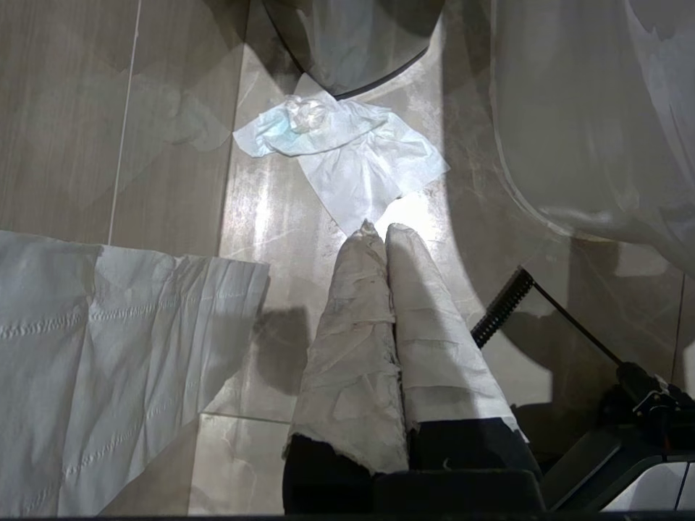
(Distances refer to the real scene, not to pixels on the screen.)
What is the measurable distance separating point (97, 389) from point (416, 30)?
1.707 feet

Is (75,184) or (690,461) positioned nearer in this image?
(75,184)

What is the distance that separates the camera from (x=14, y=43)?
0.245m

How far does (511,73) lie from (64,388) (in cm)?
59.1

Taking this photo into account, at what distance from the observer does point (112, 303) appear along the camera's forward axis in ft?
0.531

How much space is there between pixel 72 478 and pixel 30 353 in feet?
0.192

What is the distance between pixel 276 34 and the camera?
634 millimetres

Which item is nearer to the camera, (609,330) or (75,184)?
(75,184)

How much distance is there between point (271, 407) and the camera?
23.85 inches

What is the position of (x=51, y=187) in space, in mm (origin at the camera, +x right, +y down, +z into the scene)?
(-185, -46, 288)

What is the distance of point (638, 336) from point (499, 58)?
0.413 metres

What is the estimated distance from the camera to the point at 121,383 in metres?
0.180

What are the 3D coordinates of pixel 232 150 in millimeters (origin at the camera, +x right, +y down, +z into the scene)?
(-155, -149, 629)

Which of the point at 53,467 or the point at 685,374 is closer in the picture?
the point at 53,467

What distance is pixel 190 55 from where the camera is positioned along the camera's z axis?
18.20 inches

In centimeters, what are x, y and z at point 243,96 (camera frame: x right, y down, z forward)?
(-14.1, -22.2, 63.4)

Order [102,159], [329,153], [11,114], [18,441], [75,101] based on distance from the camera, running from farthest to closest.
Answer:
[329,153], [102,159], [75,101], [11,114], [18,441]

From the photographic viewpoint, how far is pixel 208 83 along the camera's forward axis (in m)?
0.517

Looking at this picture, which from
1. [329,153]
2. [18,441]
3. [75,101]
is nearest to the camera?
[18,441]

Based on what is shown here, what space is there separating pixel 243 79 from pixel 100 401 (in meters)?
0.555

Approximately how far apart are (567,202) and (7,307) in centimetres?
58.5

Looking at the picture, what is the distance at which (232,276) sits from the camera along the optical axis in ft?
1.020

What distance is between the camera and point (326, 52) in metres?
0.511
